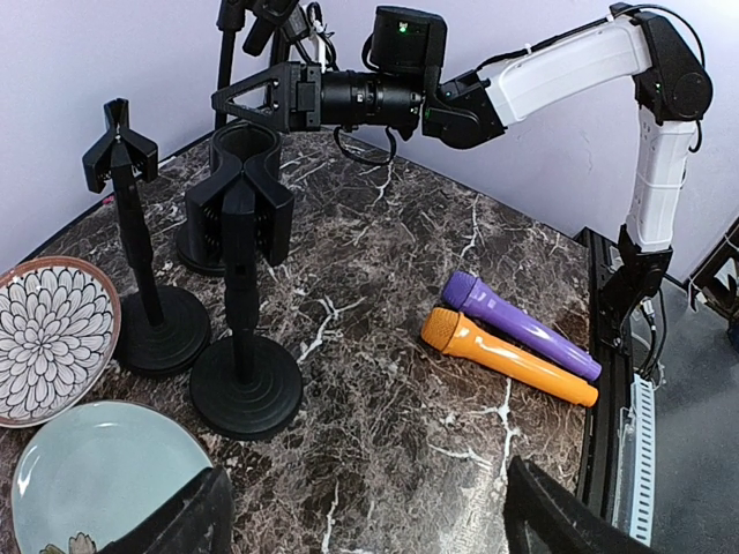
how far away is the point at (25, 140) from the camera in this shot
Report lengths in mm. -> 338 millimeters
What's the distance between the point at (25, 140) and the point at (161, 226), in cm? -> 22.0 centimeters
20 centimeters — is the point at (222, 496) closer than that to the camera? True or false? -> true
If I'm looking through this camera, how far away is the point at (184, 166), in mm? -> 575 millimeters
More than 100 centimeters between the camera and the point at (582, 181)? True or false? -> false
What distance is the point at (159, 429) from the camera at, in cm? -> 29.3 centimeters
